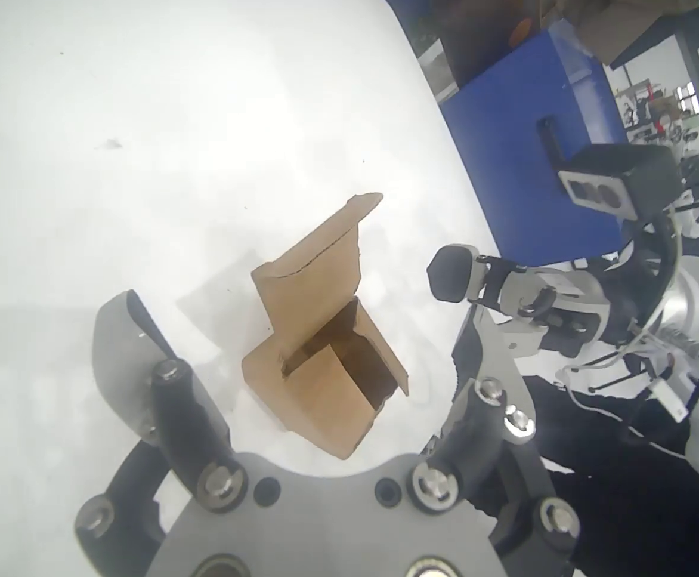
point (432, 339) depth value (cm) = 38
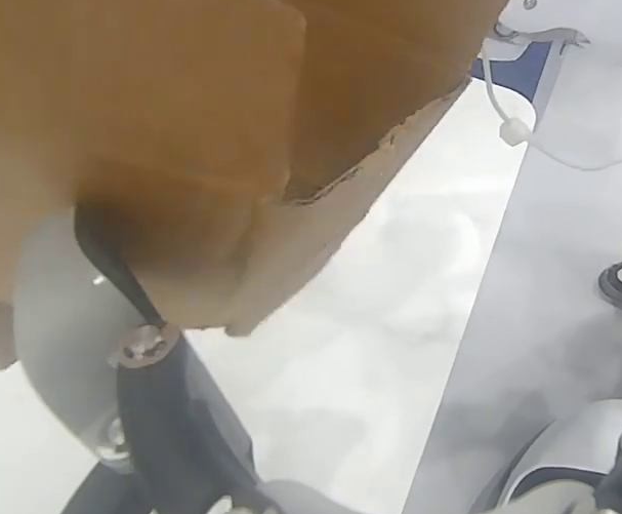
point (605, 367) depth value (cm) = 106
